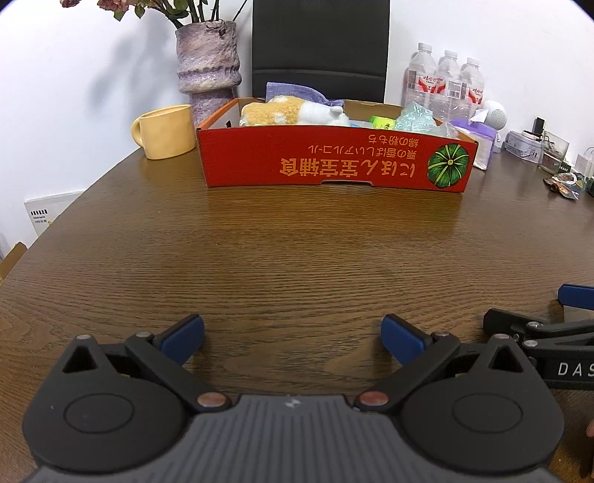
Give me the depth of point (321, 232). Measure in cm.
23.6 centimetres.

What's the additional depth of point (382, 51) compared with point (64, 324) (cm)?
25.5 centimetres.

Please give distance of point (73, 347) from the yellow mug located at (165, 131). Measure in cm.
40.1 centimetres.

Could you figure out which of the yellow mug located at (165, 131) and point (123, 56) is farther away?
Point (123, 56).

